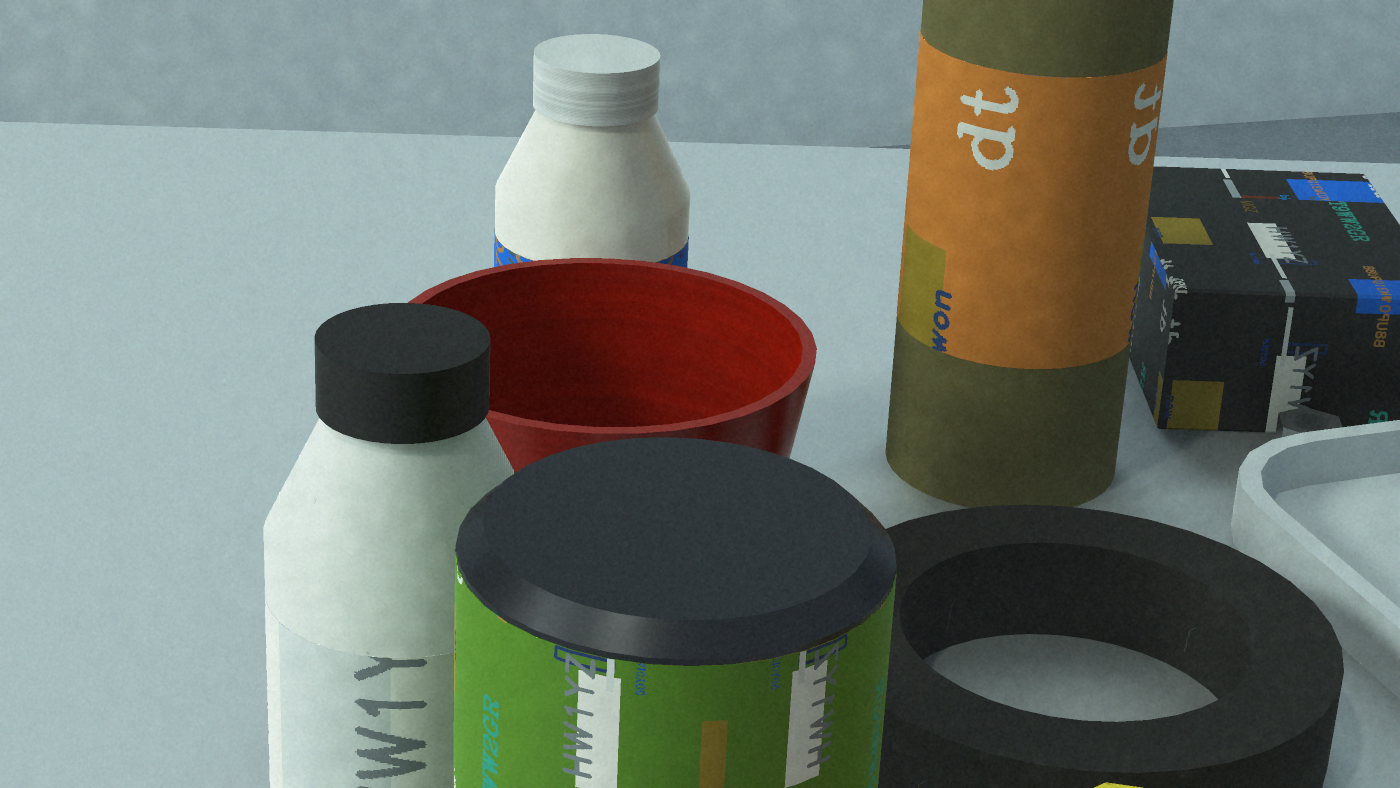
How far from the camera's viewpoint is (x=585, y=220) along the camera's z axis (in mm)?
625

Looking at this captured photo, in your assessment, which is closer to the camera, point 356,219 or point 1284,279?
point 1284,279

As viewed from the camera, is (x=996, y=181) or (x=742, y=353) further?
(x=996, y=181)

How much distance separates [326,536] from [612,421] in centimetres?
16.9

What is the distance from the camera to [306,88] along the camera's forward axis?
134.76 inches

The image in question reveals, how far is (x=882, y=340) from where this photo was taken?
766 millimetres

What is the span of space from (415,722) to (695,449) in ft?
0.26

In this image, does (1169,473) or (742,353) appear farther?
(1169,473)

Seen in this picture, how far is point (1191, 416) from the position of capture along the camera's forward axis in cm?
71.8

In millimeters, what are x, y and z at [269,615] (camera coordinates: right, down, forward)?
(-76, 39, 469)

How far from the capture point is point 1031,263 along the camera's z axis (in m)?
0.64

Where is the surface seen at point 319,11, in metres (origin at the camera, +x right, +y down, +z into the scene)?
(-0.483, -0.486, 3.385)

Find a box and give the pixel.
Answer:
(1267, 299)

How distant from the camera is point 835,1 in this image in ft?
11.80

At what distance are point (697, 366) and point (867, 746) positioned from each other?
0.22m

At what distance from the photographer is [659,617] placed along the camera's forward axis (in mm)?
372

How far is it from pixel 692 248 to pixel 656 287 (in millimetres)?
218

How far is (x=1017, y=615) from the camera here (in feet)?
2.02
